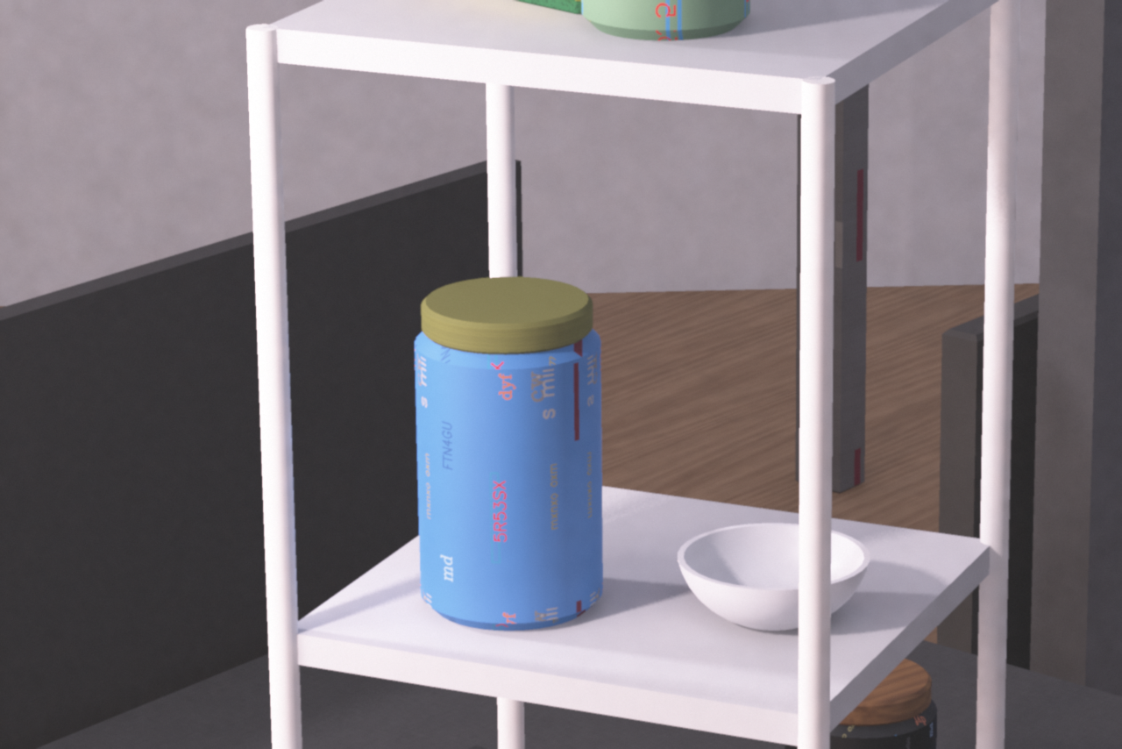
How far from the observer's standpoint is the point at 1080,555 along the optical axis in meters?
3.261

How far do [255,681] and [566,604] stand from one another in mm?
790

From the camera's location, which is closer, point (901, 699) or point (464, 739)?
point (901, 699)

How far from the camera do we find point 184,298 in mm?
2675

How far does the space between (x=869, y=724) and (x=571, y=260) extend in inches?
129.07

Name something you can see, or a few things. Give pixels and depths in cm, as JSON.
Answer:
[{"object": "bowl", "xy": [763, 573], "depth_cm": 198.1}]

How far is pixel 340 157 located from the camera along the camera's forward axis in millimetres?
5562

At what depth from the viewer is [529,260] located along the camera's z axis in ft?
18.423

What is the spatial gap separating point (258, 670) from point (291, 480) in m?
0.814

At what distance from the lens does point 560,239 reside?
560.8 cm

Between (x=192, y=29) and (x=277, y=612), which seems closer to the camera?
(x=277, y=612)

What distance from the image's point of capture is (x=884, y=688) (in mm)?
2379

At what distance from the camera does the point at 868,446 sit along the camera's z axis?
5.006 meters

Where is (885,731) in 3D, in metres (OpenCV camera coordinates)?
(0.184, 0.203, 2.363)

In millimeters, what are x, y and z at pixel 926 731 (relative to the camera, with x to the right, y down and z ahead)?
(209, 204, 2380)

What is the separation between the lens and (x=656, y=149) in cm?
557.4

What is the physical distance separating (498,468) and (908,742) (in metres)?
0.539

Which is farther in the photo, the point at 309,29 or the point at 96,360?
the point at 96,360
